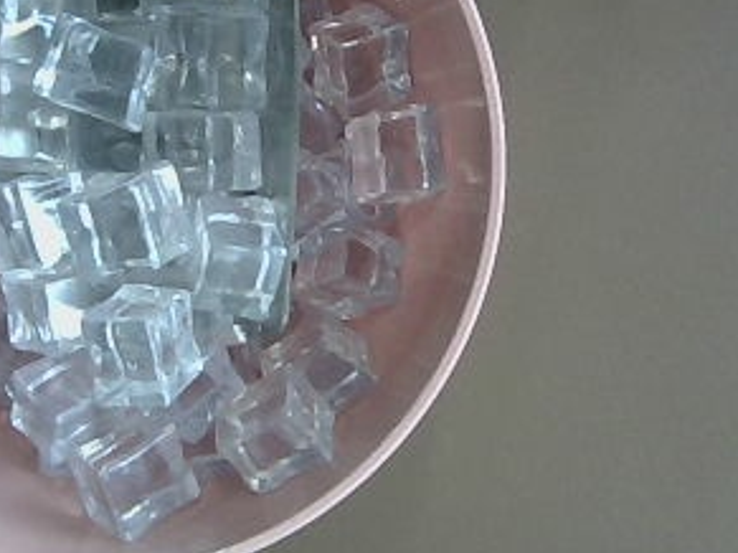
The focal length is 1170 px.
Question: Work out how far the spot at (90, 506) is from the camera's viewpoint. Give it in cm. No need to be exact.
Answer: 30 cm.

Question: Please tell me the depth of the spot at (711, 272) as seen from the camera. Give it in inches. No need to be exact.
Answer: 15 in.

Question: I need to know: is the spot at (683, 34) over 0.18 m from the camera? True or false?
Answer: True.

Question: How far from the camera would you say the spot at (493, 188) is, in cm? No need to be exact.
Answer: 27 cm.

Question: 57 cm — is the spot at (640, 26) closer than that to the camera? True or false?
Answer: True.

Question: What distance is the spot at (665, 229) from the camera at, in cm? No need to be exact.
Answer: 37 cm.

